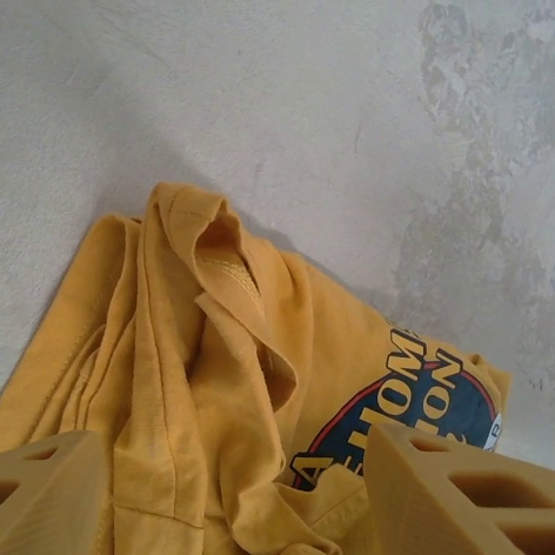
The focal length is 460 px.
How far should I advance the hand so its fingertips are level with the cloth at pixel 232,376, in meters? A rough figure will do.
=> About 0.06 m
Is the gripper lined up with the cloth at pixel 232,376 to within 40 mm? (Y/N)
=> Y
